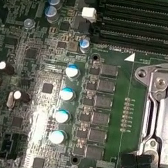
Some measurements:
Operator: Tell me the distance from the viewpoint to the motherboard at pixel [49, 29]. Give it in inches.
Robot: approx. 7.5 in
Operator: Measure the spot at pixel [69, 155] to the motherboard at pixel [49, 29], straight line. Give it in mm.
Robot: approx. 83 mm
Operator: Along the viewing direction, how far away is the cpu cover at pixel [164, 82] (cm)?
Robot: approx. 17.1 cm
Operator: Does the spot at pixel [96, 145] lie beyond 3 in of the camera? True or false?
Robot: true
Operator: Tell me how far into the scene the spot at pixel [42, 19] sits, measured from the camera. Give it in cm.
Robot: approx. 19.4 cm
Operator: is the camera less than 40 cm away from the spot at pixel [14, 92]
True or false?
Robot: true
